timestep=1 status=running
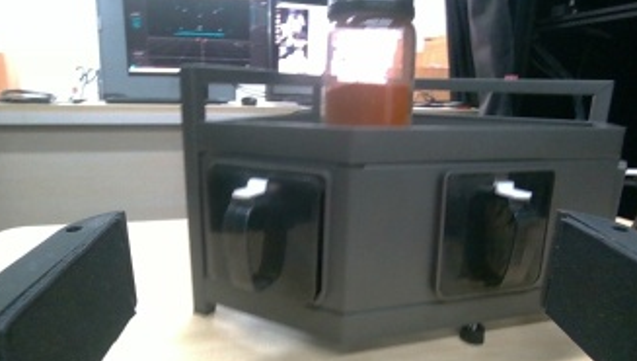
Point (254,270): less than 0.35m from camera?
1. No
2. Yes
2.

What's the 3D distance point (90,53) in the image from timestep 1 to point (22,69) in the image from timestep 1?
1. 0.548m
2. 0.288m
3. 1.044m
1.

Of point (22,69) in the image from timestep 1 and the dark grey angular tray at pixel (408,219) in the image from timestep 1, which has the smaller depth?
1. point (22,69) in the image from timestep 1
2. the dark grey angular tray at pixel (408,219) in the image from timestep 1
2.

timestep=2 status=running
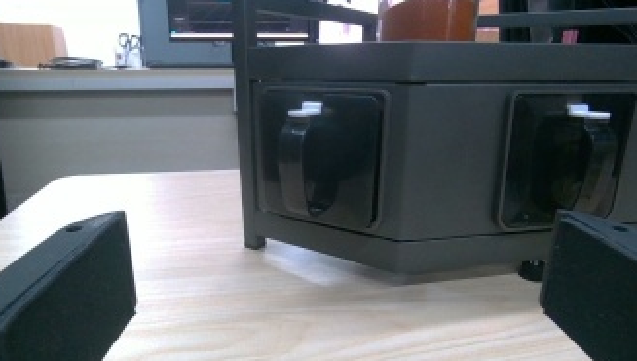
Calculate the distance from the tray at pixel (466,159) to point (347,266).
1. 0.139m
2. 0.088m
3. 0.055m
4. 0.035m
2.

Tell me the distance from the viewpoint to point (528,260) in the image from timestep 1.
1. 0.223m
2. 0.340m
1.

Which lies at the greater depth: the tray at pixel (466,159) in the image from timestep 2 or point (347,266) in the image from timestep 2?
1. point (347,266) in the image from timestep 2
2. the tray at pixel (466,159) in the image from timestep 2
1.

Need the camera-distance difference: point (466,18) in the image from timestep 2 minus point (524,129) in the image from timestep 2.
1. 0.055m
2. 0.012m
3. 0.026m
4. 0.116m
1.

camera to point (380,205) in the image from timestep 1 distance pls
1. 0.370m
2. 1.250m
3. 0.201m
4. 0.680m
3.

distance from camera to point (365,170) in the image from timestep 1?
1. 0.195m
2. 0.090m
1.

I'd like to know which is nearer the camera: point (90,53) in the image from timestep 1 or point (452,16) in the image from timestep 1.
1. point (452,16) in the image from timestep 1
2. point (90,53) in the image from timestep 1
1.

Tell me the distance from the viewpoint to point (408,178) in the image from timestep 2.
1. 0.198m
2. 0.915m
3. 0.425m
1.

